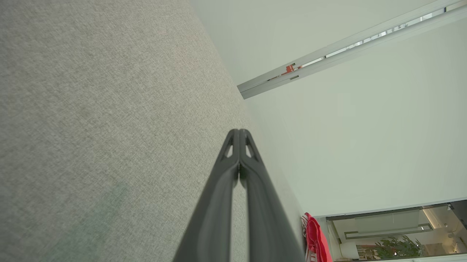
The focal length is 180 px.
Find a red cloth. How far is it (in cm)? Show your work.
Position in the image: (316, 242)
Opposite edges: (306, 240), (324, 235)
Apparent size = sqrt((324 - 306)**2 + (240 - 235)**2) = 19 px
Real size ~ 5.3 cm
Distance from the camera = focal length * real size / apparent size = 180 * 5.3 / 19 = 50.2 cm
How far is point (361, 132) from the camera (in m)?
0.77
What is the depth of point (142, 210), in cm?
15.3
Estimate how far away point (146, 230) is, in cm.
15.2
